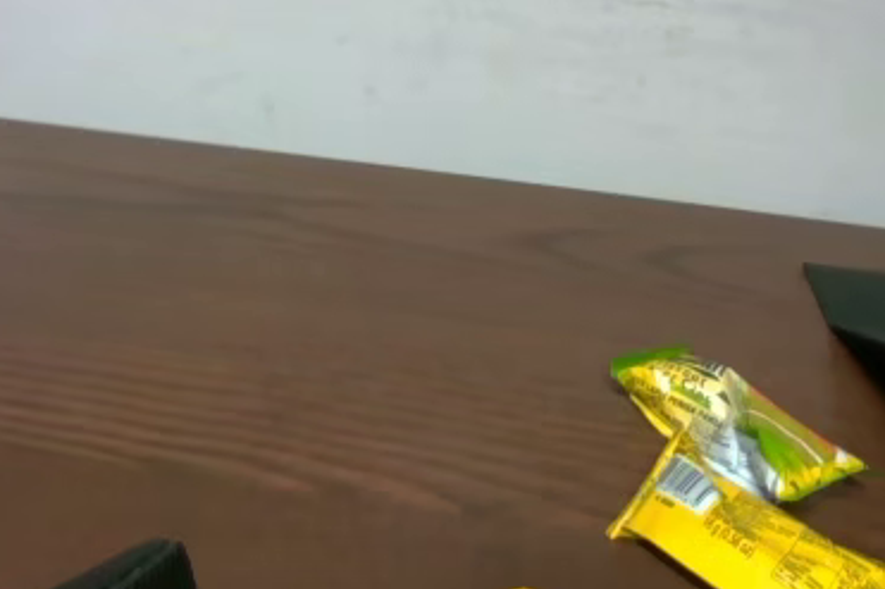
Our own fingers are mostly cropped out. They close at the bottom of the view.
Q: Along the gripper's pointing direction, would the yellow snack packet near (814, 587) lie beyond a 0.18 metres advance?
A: no
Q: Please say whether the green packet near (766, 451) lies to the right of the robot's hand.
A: yes
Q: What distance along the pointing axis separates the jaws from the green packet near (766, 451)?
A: Approx. 0.200 metres.
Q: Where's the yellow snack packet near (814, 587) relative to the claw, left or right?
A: Confirmed: right.
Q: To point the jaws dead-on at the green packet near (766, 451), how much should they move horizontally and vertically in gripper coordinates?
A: Move 0.094 metres right and 0.127 metres down.
